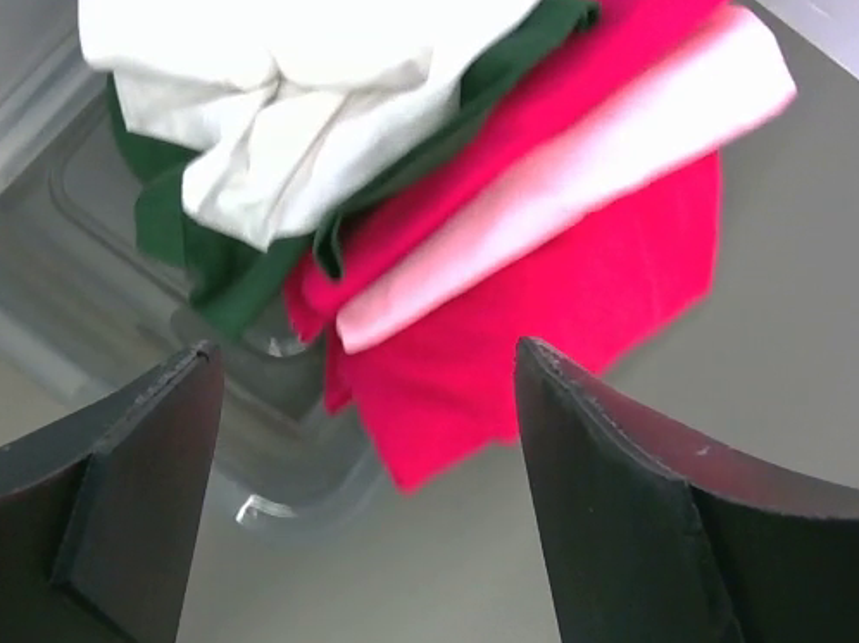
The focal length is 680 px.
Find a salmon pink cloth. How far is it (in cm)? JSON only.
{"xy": [727, 81], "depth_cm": 26.1}
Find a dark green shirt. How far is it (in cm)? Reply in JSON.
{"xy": [237, 280], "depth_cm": 34.2}
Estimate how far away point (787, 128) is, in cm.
41.0
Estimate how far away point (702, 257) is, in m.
0.316
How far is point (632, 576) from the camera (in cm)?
8.2
